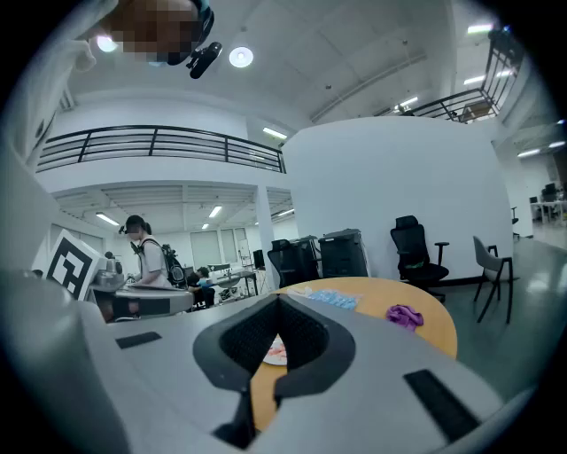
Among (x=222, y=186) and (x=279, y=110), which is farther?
(x=279, y=110)

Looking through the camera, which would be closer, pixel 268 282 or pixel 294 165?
pixel 268 282

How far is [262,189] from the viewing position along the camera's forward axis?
9.214ft

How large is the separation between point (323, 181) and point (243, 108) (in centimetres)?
312.0

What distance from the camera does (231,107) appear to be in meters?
2.775

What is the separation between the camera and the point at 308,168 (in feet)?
9.030

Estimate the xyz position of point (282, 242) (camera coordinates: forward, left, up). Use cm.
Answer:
(212.1, -3.8, -22.3)

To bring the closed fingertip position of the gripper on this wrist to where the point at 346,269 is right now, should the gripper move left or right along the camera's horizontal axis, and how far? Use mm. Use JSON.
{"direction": "right", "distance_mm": 887}

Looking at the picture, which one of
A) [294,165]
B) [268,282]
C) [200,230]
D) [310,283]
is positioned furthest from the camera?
[200,230]

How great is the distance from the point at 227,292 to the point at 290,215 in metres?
3.555

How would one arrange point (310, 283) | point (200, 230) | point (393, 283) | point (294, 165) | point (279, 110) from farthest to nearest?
point (200, 230) > point (279, 110) > point (294, 165) > point (310, 283) > point (393, 283)

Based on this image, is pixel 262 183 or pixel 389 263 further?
pixel 262 183

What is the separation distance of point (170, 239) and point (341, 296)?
567.0 centimetres

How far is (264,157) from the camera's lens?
3127 mm

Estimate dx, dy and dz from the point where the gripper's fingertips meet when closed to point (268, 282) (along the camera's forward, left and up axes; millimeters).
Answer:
(2526, 216, -1052)

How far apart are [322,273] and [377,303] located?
1.484 meters

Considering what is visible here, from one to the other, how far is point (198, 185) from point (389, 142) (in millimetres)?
3421

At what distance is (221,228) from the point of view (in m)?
5.144

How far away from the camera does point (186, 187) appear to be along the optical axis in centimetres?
220.5

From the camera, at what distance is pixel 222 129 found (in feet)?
8.694

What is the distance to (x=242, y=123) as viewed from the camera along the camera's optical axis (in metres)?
3.061

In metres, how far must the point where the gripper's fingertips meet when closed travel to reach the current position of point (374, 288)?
0.816

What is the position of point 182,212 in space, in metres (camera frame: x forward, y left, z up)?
(3.205, 2.659, 0.447)

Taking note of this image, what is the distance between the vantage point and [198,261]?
4.586 meters

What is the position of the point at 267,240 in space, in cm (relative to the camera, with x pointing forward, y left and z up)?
(263.0, 25.1, -24.1)

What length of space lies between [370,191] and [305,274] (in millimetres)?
1718

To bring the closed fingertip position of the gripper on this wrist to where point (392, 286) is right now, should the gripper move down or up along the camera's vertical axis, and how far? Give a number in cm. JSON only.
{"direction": "down", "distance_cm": 27.1}
